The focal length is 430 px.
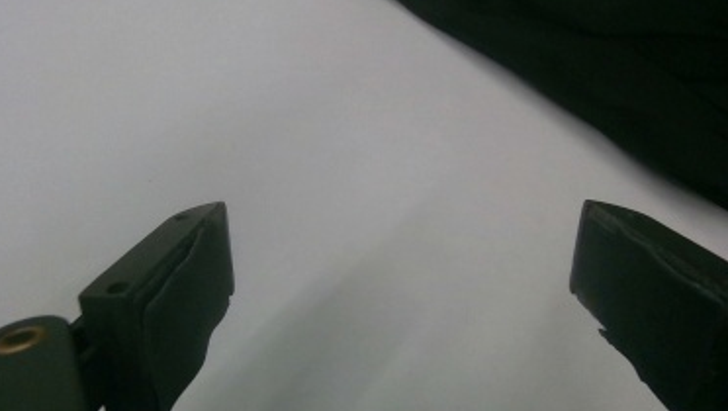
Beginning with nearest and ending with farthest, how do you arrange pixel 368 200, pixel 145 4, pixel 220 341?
pixel 220 341, pixel 368 200, pixel 145 4

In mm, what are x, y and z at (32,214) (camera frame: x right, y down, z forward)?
(-117, 3, 148)

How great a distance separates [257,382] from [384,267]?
56 millimetres

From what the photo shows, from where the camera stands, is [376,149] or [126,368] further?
[376,149]

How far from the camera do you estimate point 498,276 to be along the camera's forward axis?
156mm

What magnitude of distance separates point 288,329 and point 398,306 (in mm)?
37

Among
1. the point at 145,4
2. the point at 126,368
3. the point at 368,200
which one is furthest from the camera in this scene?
the point at 145,4

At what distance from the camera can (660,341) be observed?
0.245 feet

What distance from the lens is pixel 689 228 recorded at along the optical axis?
18.1cm

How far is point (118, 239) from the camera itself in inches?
5.77

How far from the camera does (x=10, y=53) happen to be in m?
0.19

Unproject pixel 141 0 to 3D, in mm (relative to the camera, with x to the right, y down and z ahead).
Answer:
(-118, -109, 221)

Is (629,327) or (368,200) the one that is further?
(368,200)

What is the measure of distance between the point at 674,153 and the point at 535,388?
0.14 m

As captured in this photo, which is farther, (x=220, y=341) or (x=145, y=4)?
(x=145, y=4)

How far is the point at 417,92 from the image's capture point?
20.6 centimetres

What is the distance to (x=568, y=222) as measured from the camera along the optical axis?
17.4 cm

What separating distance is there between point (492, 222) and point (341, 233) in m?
0.06

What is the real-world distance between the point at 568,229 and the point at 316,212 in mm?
102

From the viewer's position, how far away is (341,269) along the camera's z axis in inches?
5.94

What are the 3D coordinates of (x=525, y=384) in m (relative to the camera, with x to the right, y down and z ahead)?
(0.052, 0.057, 0.137)

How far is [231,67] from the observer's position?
0.20 meters

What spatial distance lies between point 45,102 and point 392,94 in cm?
15.1
